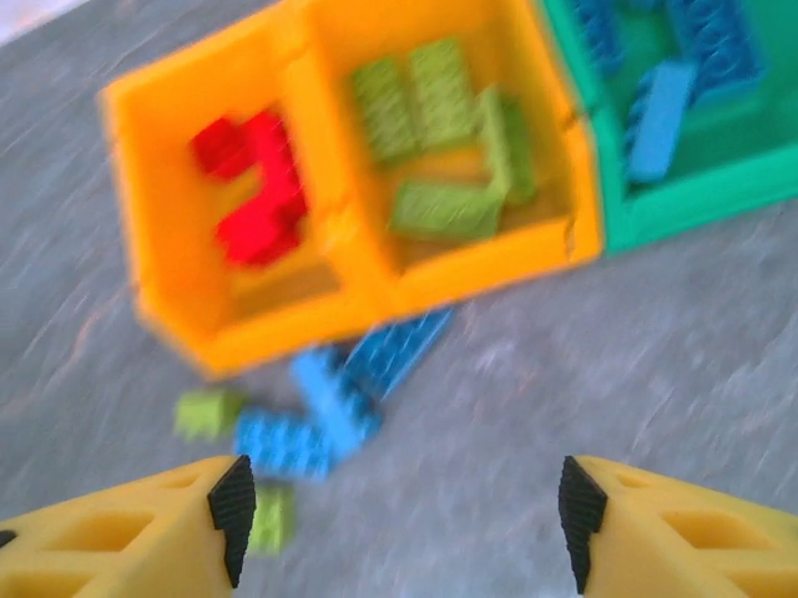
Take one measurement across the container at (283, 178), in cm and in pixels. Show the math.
Actual span ≈ 24.1 cm
Edges: (127, 229), (566, 88)
Span in pixels = √((566 − 127)² + (229 − 88)²) = 461 px
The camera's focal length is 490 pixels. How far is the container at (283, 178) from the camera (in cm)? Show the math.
Distance from the camera = focal length × actual span ÷ span in pixels = 490 × 24.1 ÷ 461 = 25.6 cm
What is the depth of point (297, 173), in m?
0.303
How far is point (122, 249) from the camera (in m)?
0.367
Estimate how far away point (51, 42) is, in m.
0.407
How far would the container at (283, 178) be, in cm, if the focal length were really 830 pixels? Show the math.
Distance from the camera = focal length × actual span ÷ span in pixels = 830 × 24.1 ÷ 461 = 43.4 cm
